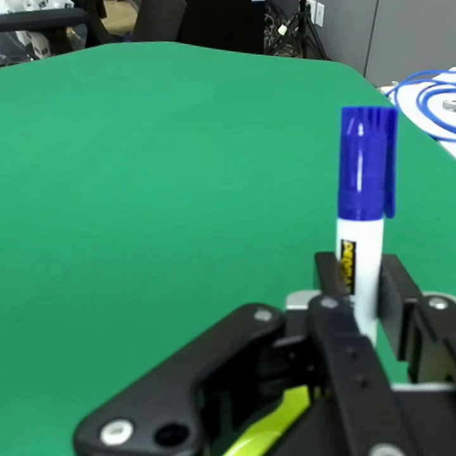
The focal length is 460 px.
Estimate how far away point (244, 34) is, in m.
2.315
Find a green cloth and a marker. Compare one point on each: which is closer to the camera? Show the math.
Green cloth: pixel (103, 178), depth ≈ 49.1 cm
Marker: pixel (367, 121), depth ≈ 15.4 cm
Compare the depths: 15.4 < 49.1
Answer: marker
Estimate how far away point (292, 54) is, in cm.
260.9
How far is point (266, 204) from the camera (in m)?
0.473
